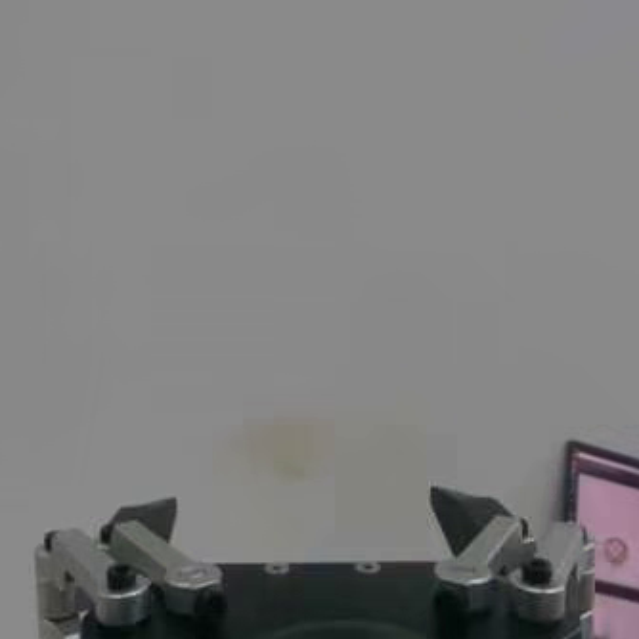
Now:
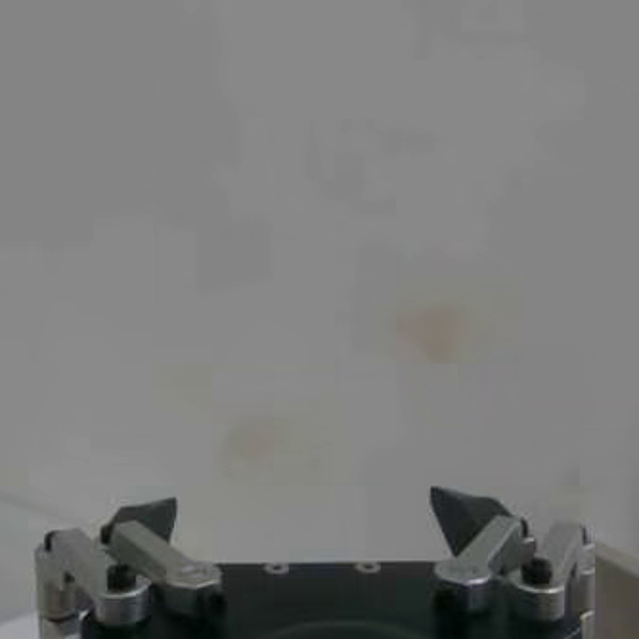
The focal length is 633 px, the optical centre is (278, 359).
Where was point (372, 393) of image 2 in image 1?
[224, 519]
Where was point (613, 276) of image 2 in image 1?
[460, 378]
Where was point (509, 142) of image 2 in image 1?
[347, 254]
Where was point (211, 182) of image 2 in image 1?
[40, 313]
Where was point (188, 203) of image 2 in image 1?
[15, 337]
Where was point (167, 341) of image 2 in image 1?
out of view
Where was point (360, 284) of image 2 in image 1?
[204, 407]
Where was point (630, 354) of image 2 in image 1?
[485, 454]
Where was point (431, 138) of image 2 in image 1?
[268, 255]
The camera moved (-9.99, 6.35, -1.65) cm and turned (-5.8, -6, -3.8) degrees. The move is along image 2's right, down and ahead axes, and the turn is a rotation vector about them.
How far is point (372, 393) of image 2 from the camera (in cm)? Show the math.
Same point in image 1: (224, 519)
Lens distortion: small
Without the rotation = (224, 519) rotated by (5.8, 6, 3.8) degrees = (283, 450)
Parallax in x = 283 - 372 = -89 px
Pixels from centre = 283 - 278 = 5 px
Depth = (focal length · move right - pixels from centre · move ahead) / parallax = (633 · (-9.99) - 5 · (-1.65)) / (-89) = (-6323.67 - (-8.25)) / (-89) = -6315.42 / (-89) = 71.0 cm
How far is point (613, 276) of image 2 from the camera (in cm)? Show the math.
Same point in image 1: (460, 378)
Lens distortion: small
Without the rotation = (460, 378) rotated by (5.8, 6, 3.8) degrees = (535, 328)
Parallax in x = 535 - 613 = -78 px
Pixels from centre = 535 - 278 = 257 px
Depth = (focal length · move right - pixels from centre · move ahead) / parallax = (633 · (-9.99) - 257 · (-1.65)) / (-78) = (-6323.67 - (-424.05)) / (-78) = -5899.62 / (-78) = 75.6 cm
